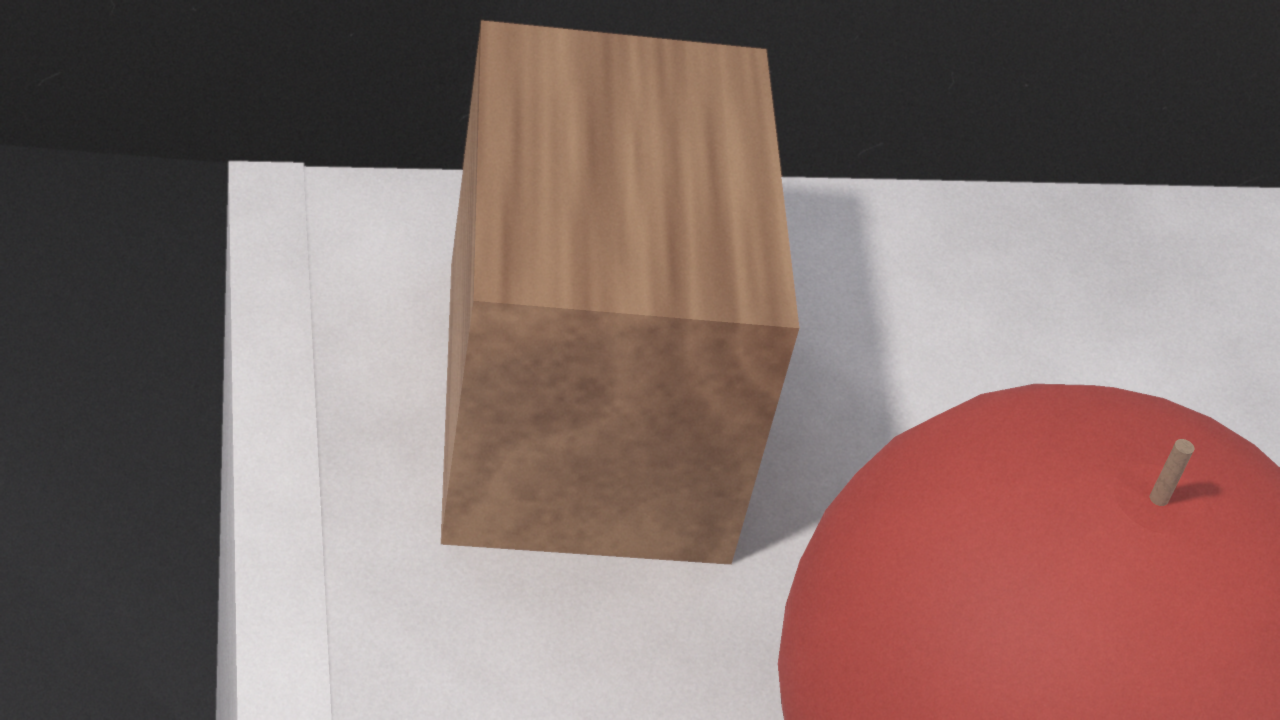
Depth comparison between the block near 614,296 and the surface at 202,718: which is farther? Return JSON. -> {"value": "surface at 202,718"}
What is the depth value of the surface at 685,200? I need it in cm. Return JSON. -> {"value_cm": 34.1}
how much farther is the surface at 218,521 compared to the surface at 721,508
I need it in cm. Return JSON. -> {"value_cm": 28.3}
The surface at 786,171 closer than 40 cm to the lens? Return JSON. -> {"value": false}
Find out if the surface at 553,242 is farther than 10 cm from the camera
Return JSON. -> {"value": true}
